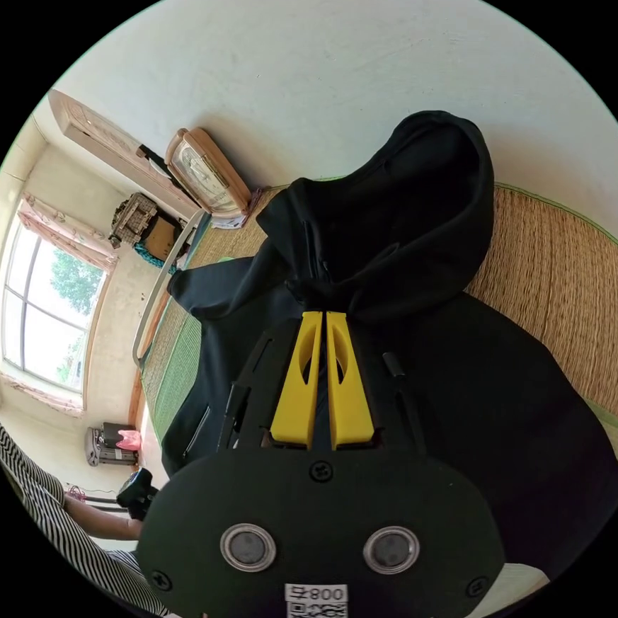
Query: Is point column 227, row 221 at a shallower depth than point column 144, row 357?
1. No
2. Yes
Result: 2
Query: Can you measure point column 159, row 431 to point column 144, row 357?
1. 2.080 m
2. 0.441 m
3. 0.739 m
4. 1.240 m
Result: 2
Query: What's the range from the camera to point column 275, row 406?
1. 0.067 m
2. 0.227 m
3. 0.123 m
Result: 1
